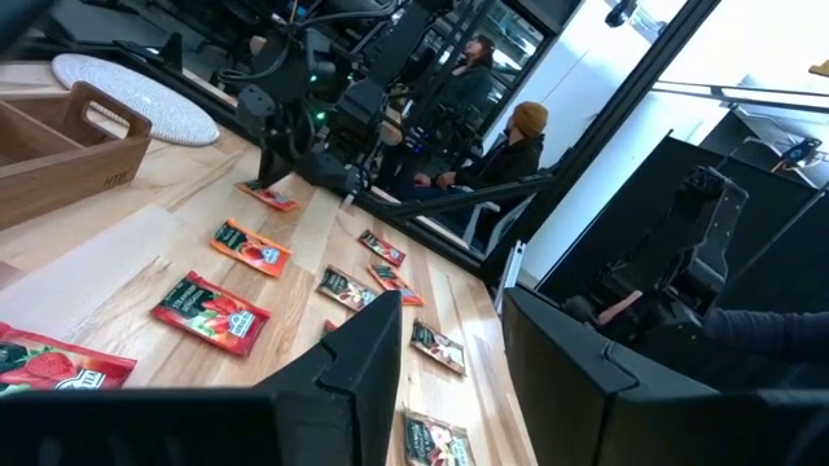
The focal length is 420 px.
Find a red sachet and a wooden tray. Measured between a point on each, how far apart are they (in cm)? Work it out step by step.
Red sachet: at (200, 306), depth: about 32.8 cm
Wooden tray: at (68, 161), depth: about 30.5 cm
Difference across the image: about 14.0 cm
Depth difference = 32.8 - 30.5 = 2.3 cm
Straight-line distance = sqrt(difference across the image^2 + depth difference^2) = sqrt(14.0^2 + 2.3^2) = 14.2 cm
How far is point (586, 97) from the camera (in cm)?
359.3
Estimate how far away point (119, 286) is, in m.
0.301
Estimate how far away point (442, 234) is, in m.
0.848
